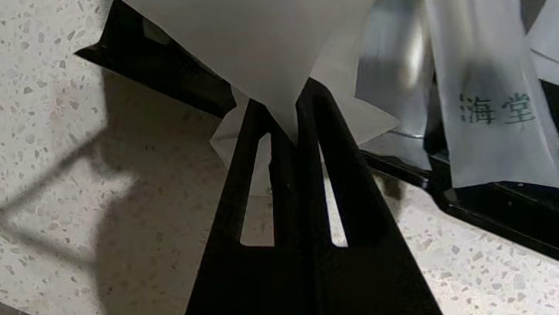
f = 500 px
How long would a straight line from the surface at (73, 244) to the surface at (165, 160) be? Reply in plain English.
Just about 6.2 centimeters.
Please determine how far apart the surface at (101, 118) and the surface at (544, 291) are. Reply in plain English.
It comes to 20.7 centimeters.
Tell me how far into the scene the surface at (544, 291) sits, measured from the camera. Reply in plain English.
About 23.0 centimeters.
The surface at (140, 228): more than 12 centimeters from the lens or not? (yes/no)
yes
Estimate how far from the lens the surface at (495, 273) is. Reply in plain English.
It's about 22.7 centimeters away.
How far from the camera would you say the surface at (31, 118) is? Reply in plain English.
21.4 centimeters from the camera.
